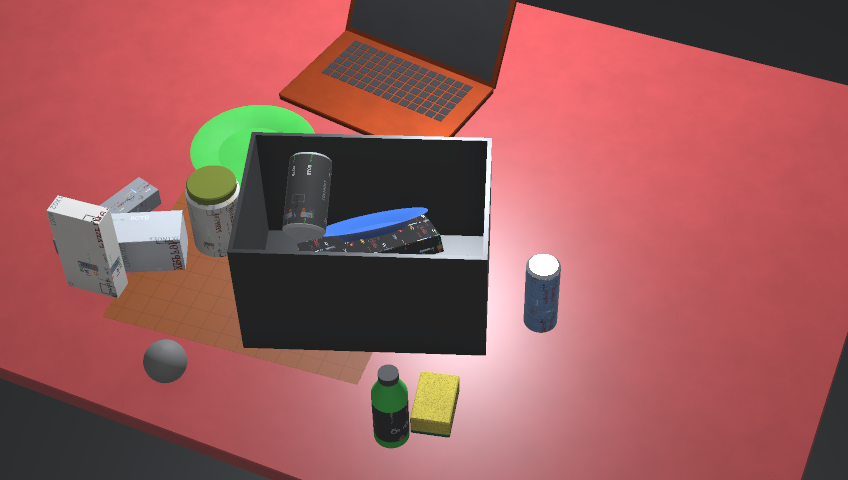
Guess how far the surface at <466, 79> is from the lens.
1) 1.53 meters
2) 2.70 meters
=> 2) 2.70 meters
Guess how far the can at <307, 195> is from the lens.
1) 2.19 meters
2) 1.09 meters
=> 1) 2.19 meters
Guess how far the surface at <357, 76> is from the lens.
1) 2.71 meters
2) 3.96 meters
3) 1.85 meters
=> 1) 2.71 meters
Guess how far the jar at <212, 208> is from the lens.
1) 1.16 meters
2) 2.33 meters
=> 2) 2.33 meters
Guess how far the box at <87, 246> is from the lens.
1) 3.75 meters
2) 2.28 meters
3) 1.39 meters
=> 2) 2.28 meters
